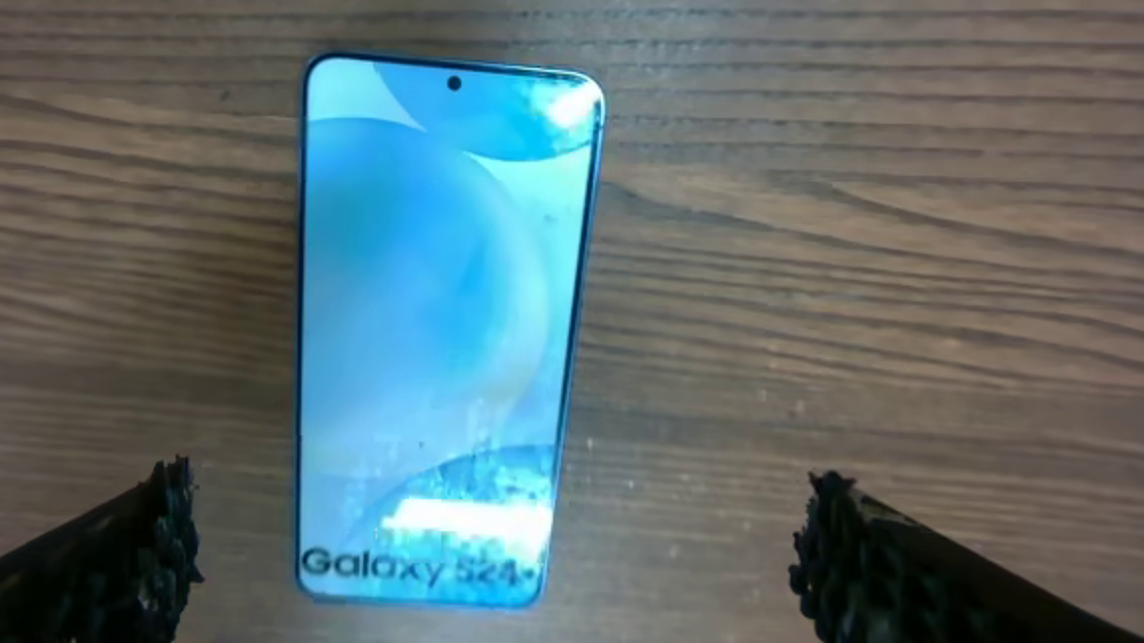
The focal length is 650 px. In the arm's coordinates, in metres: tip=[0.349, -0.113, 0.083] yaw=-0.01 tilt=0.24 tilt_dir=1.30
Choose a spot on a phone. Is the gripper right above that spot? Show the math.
Phone: at (446, 304)
Going straight down, the gripper lands at: (484, 339)
Error right in the picture ≈ -0.010 m
Error up in the picture ≈ 0.010 m
Picture right, in the arm's axes = (cos(yaw), sin(yaw)) = (cos(-0.01), sin(-0.01)) = (1.000, -0.010)
Picture up, in the arm's axes = (-sin(yaw), cos(yaw)) = (0.010, 1.000)
Move = error right × picture right + error up × picture up = -0.010 × (1.000, -0.010) + 0.010 × (0.010, 1.000) = (-0.010, 0.010) m
Target = tip + move = (0.349, -0.113) + (-0.010, 0.010) = (0.339, -0.103) m
Length of the move = √((-0.010)² + 0.010²) = 0.014 m
Lined up (within 0.02 m)? 0.014 < 0.02, so yes
